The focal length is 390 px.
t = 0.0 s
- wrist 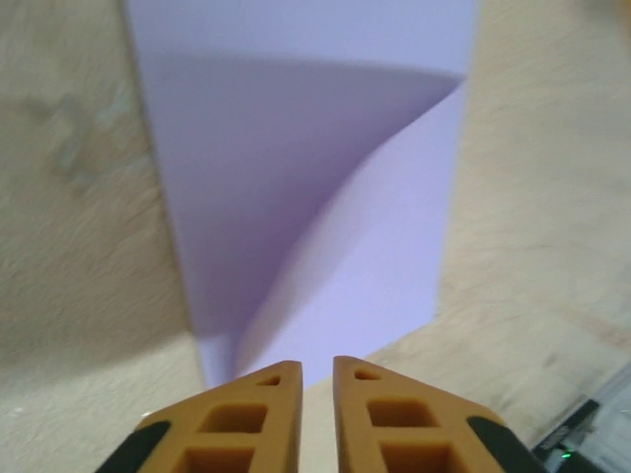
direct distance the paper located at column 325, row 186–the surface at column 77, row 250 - 0.062 m
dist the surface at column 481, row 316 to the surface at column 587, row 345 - 0.216 m
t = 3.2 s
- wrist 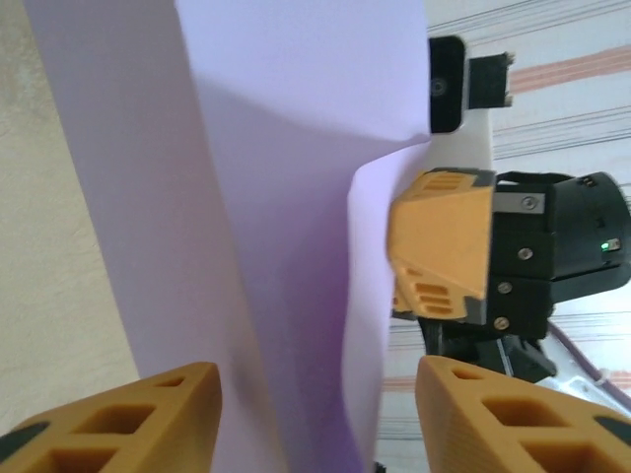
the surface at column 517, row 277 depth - 0.164 m
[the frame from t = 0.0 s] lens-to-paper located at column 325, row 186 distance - 0.107 m
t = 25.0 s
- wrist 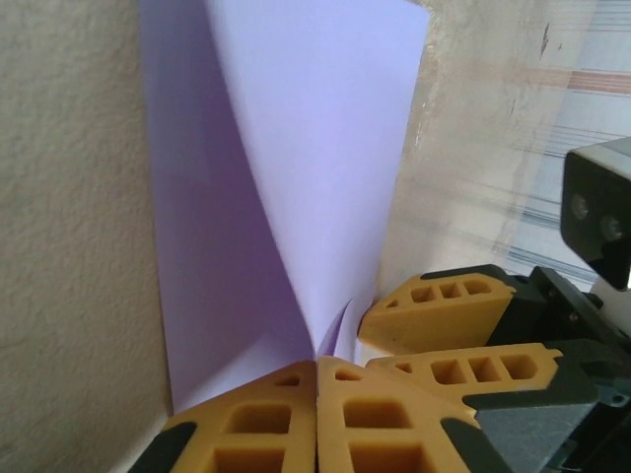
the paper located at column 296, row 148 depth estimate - 0.089 m
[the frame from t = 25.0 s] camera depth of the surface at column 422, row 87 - 0.141 m
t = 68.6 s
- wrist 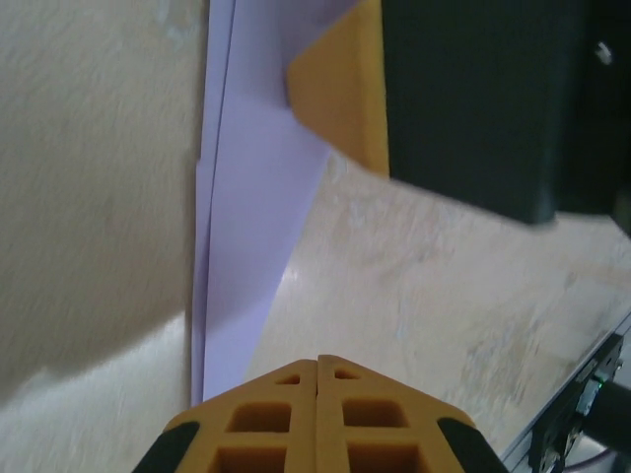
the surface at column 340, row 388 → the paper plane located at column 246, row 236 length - 0.055 m
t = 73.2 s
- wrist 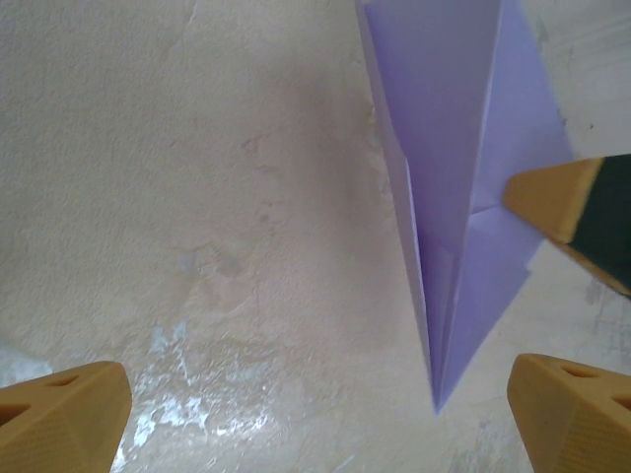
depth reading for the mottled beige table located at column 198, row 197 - 0.165 m
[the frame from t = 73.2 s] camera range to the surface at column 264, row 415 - 0.185 m
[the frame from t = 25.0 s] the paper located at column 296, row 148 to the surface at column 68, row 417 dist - 0.068 m
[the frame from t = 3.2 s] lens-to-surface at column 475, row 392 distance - 0.071 m
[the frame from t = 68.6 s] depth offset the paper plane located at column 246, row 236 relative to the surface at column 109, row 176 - 0.026 m
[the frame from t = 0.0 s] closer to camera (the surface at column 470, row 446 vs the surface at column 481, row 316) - The surface at column 470, row 446
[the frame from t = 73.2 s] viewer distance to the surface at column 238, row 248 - 0.176 m
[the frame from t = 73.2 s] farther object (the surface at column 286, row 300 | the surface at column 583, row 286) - The surface at column 583, row 286
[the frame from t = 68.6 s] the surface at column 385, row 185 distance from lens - 0.145 m
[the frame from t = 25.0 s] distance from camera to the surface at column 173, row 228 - 0.069 m
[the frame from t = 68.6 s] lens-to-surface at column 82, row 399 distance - 0.096 m
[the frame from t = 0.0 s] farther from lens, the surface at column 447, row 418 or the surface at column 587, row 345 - The surface at column 587, row 345
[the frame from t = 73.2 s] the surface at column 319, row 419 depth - 0.206 m
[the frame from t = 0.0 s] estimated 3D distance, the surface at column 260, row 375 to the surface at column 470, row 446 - 0.043 m
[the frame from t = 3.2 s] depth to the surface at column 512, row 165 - 0.644 m
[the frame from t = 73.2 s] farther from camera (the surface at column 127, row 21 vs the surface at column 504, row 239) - The surface at column 504, row 239
